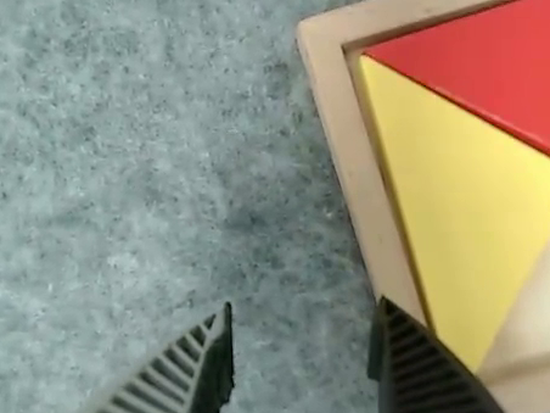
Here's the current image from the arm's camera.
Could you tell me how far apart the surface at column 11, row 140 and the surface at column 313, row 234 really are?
86 mm

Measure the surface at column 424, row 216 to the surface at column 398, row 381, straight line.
54 mm

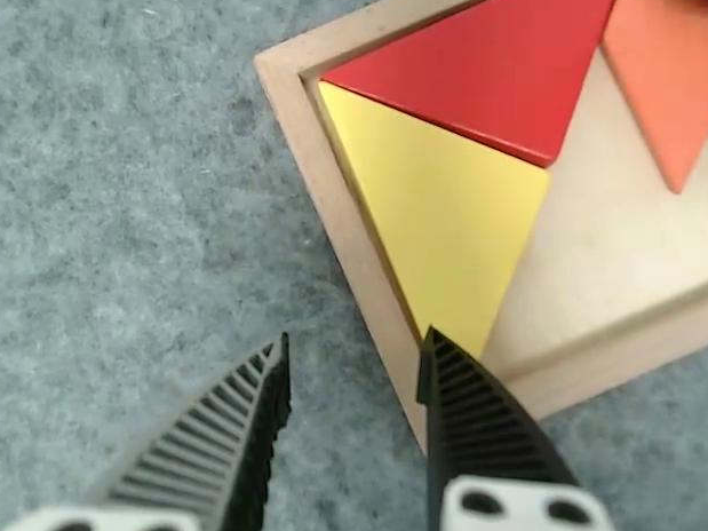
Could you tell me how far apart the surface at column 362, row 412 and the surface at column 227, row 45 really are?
106 mm

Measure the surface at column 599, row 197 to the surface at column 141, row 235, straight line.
123 mm

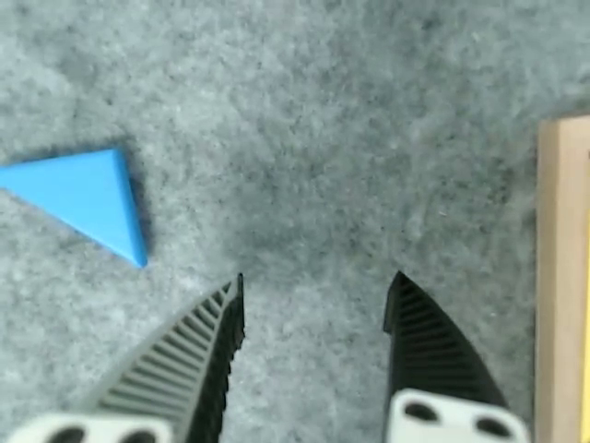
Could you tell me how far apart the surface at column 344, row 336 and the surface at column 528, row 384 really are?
63 mm

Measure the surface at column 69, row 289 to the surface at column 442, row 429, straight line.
107 mm

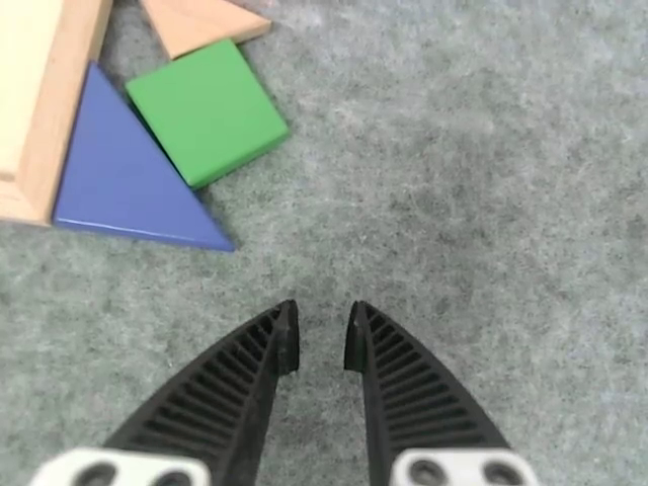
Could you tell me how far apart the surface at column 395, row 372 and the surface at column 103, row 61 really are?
126 mm

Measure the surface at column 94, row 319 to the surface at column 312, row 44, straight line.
112 mm

